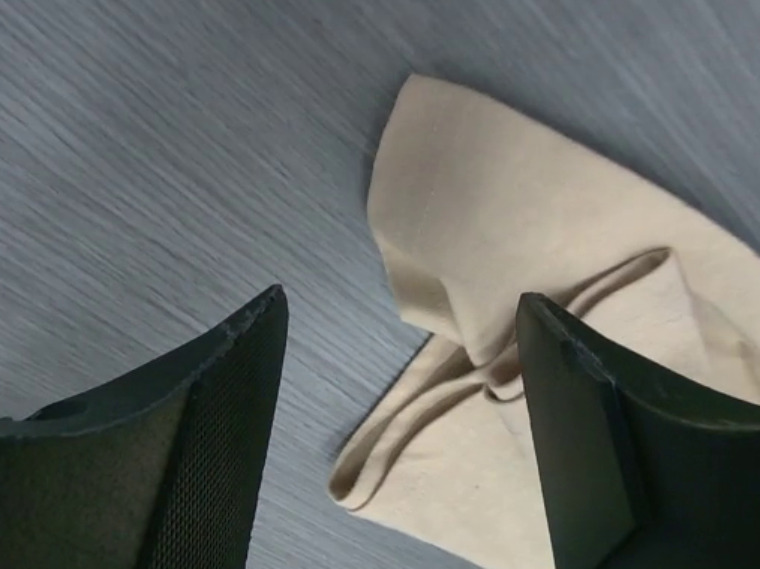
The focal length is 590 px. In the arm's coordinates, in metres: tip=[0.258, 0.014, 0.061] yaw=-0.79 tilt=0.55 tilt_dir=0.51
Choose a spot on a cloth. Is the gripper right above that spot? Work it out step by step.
Cloth: at (493, 208)
Where the gripper would land: (382, 238)
Offset right in the picture ≈ 0.036 m
Offset up in the picture ≈ 0.011 m
Picture right, in the arm's axes = (cos(yaw), sin(yaw)) = (cos(-0.79), sin(-0.79)) = (0.704, -0.710)
Picture up, in the arm's axes = (-sin(yaw), cos(yaw)) = (0.710, 0.704)
Move = offset right × picture right + offset up × picture up = 0.036 × (0.704, -0.710) + 0.011 × (0.710, 0.704) = (0.033, -0.018) m
Goal = tip + move = (0.258, 0.014) + (0.033, -0.018) = (0.291, -0.004) m
Distance to move = √(0.033² + (-0.018)²) = 0.038 m
Lined up (within 0.02 m)? 0.038 ≥ 0.02, so no
